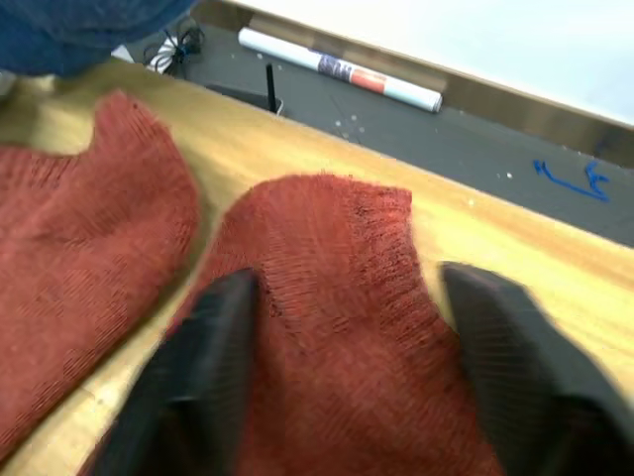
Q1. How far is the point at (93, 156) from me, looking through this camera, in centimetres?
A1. 11.3 cm from the camera.

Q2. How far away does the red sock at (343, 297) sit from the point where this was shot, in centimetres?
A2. 9.5 cm, roughly.

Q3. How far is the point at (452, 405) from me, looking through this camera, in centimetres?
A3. It's 8.5 cm away.

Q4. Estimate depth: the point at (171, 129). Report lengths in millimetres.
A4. It's about 127 mm away.

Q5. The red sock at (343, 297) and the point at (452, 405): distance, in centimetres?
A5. Just about 3.4 cm.

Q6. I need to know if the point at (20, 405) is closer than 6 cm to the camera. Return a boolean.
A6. false

